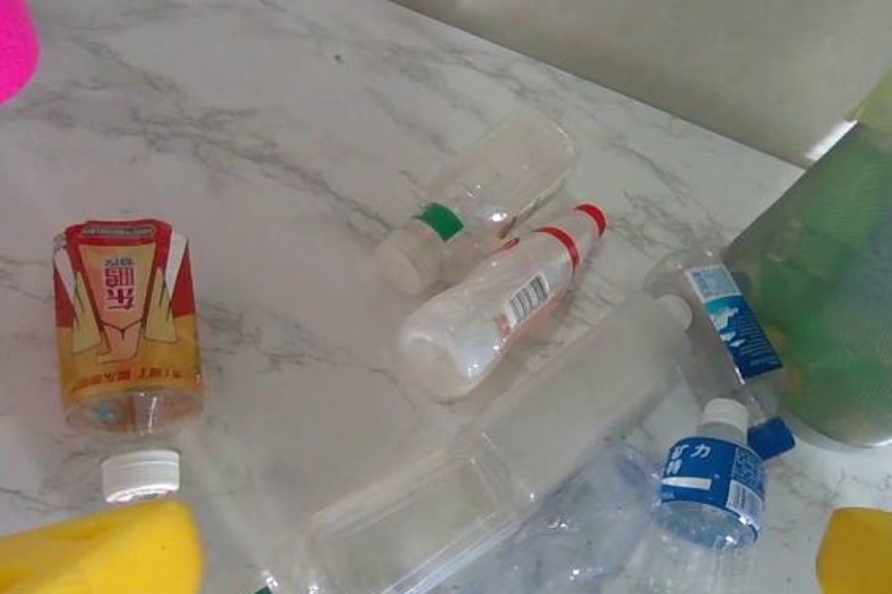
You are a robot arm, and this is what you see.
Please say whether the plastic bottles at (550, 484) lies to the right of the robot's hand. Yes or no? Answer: yes
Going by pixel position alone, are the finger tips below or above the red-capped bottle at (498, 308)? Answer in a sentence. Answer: In the 2D image, the finger tips are below the red-capped bottle at (498, 308).
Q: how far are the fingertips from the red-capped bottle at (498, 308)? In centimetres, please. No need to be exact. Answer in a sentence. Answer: The gap between the jaw tips and the red-capped bottle at (498, 308) is about 27 centimetres.
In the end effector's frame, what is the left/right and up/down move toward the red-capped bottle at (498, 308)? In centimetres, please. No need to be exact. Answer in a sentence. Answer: To line the gripper up with the red-capped bottle at (498, 308) in its own frame, it should move 1 centimetre left and 9 centimetres down.
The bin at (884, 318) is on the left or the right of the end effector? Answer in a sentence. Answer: Relative to my fingers, the bin at (884, 318) is on my right.
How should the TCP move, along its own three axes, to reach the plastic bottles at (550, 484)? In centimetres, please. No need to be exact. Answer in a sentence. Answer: In the gripper frame, the offset from the fingertips to the plastic bottles at (550, 484) is 2 centimetres right, 16 centimetres down and 19 centimetres forward.
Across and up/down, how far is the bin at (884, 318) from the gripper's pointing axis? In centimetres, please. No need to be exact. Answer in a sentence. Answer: To center the bin at (884, 318) on the tool axis, the gripper moves 23 centimetres right and 10 centimetres down.
